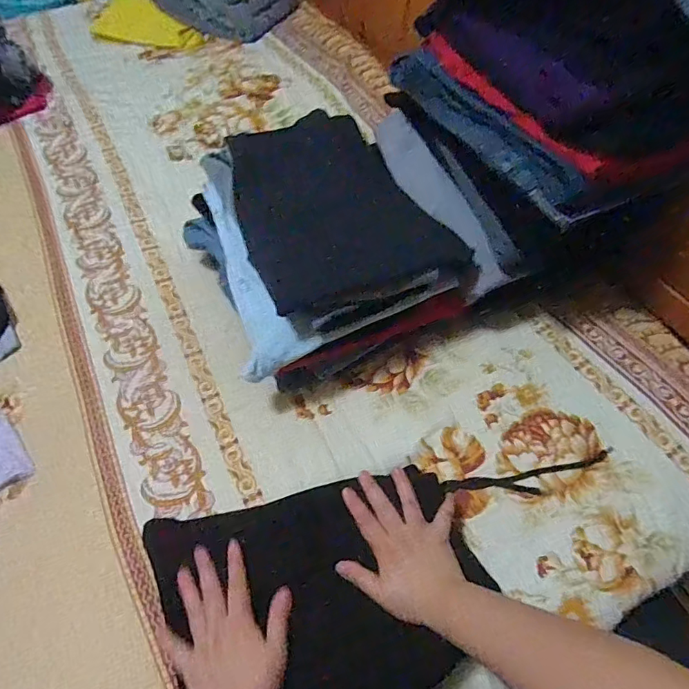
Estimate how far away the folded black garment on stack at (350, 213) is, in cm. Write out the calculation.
Edge pixels: (271, 299), (467, 244)
Real size ≈ 27.2 cm
Apparent size = √((467 − 271)² + (299 − 244)²) = 204 px
Focal length ≈ 480 px
Depth = focal length × real size ÷ apparent size = 480 × 27.2 ÷ 204 = 64.0 cm
